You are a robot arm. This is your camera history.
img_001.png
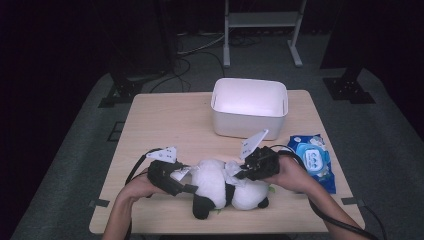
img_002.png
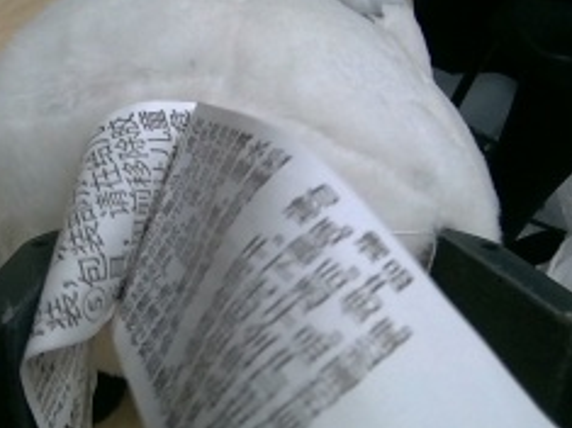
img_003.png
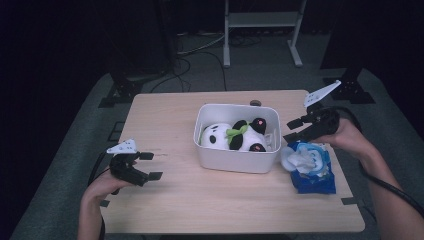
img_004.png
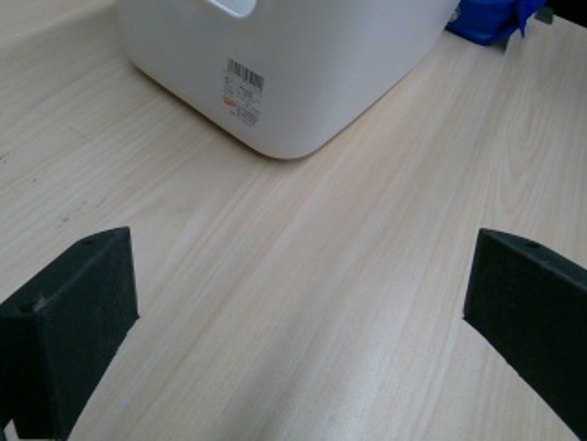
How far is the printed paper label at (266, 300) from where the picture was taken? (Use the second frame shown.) 2.3 inches
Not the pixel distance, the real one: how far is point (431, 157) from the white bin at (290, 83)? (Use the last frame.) 5.5 inches
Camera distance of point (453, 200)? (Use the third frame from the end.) 4.0 inches
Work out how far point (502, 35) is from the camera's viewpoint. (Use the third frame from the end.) 16.7 inches
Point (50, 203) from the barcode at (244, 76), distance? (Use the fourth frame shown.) 5.0 inches
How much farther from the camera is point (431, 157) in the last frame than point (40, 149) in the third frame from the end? 8.3 inches
